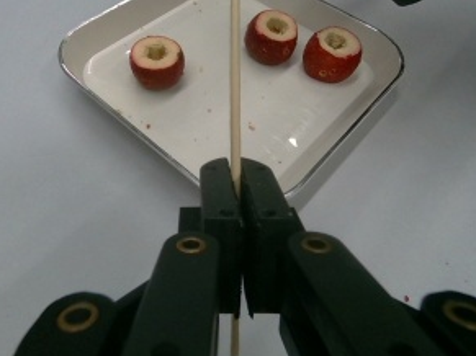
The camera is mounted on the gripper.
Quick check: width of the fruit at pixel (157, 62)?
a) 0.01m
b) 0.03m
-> b
